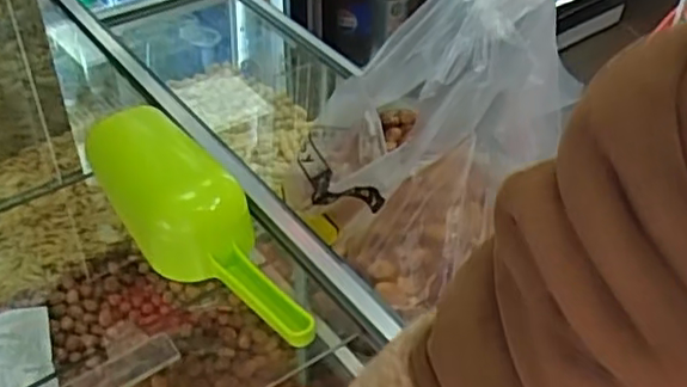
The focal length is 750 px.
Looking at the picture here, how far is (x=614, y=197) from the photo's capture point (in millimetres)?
205

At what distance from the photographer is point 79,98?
1.492m

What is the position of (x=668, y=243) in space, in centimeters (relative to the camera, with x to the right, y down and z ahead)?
(8.5, 1.3, 19.6)

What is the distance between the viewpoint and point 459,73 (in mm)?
477

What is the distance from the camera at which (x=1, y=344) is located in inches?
21.53

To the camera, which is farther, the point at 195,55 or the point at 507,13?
the point at 195,55

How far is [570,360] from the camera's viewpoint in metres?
0.223

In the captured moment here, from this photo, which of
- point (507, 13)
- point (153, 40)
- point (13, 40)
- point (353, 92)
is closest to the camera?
point (507, 13)

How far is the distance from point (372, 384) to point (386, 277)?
0.335 metres

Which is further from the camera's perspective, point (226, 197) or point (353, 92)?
point (353, 92)

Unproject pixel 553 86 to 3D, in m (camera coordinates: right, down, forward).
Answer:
(0.166, -0.084, 0.592)

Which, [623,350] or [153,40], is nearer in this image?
[623,350]

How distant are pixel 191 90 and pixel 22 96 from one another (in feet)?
1.440

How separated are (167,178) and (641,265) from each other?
0.369 m

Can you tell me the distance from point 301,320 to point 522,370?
0.706 feet

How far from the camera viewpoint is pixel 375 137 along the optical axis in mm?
581

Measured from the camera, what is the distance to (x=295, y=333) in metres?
0.437

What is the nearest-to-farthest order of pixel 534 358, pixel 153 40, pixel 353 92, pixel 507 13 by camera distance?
1. pixel 534 358
2. pixel 507 13
3. pixel 353 92
4. pixel 153 40

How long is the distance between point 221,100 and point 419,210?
530 millimetres

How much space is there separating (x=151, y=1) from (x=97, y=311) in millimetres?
969

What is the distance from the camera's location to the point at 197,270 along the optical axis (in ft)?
1.613

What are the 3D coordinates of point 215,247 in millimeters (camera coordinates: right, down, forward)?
(-84, 36, 491)

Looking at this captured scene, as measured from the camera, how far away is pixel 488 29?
482 millimetres
